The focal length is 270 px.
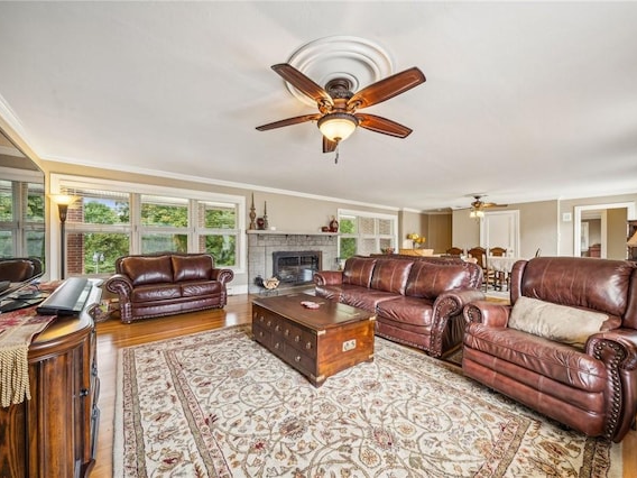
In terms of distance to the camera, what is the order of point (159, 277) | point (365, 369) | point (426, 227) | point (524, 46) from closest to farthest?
1. point (524, 46)
2. point (365, 369)
3. point (159, 277)
4. point (426, 227)

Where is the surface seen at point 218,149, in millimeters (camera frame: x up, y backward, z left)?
(1191, -3667, 1343)

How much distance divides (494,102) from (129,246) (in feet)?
18.1

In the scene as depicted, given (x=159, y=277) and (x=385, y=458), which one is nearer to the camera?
(x=385, y=458)

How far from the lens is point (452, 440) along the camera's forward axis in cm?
157

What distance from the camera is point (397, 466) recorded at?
1.38 meters

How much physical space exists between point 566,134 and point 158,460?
4.54 meters

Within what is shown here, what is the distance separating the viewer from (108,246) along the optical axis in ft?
15.1

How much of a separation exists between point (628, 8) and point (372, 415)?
266cm

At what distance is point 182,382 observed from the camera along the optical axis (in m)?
2.15

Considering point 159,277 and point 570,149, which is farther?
point 159,277

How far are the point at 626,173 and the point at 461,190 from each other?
2517 millimetres

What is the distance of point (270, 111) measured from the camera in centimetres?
259

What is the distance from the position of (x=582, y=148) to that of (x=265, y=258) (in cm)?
548

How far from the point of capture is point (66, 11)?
147 cm

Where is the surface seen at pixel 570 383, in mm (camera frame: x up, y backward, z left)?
(-827, -1577, -1444)

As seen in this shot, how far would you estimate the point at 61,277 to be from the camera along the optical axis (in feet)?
13.5

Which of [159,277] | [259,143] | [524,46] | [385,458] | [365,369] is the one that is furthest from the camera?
[159,277]

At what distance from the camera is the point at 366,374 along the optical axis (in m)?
2.29

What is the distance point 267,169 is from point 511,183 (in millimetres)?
4808

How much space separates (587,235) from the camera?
9.43 meters

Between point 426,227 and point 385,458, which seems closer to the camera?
point 385,458

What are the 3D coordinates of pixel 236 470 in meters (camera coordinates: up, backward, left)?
(-1.14, -1.35, 0.41)
